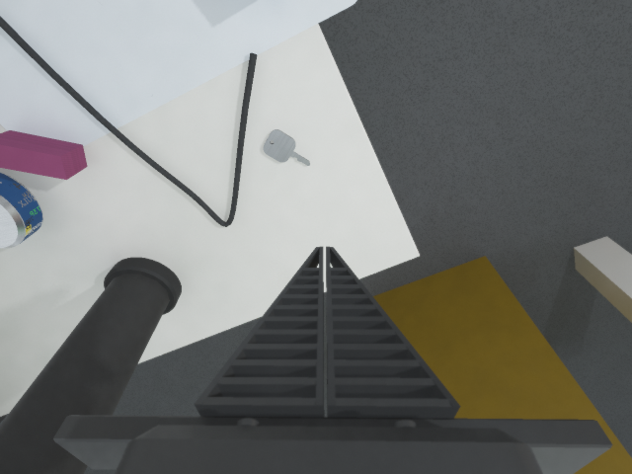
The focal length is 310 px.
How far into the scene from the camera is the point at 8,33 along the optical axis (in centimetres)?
24.9

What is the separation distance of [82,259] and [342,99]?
0.369 metres

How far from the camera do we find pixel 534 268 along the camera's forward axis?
1258mm

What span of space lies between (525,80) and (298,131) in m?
0.891

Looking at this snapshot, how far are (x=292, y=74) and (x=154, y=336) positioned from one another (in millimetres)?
426

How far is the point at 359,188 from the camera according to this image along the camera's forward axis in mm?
335

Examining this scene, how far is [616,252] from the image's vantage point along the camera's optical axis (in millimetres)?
1103

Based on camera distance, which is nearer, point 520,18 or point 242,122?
point 242,122

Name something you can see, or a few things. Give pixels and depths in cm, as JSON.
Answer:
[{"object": "key", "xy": [282, 147], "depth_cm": 30.6}, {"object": "block", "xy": [40, 155], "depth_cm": 28.0}]

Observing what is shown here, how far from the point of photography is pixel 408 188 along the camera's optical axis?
105.3 centimetres

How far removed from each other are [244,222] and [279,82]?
0.511 ft

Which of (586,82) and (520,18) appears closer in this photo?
(520,18)

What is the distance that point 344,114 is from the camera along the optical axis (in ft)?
0.956

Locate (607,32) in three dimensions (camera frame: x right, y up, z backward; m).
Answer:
(0.753, 0.529, -0.801)

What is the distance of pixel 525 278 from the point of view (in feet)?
4.239

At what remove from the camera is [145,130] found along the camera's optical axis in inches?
11.81

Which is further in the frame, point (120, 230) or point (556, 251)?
point (556, 251)

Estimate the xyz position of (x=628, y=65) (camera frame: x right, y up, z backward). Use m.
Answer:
(0.851, 0.466, -0.845)
